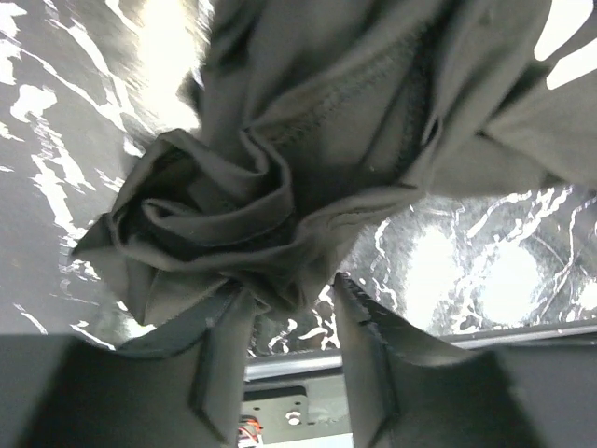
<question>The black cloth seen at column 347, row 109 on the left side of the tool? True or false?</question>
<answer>False</answer>
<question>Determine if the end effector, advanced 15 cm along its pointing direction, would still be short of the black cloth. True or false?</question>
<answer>False</answer>
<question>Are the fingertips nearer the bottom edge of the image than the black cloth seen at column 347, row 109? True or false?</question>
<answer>True</answer>
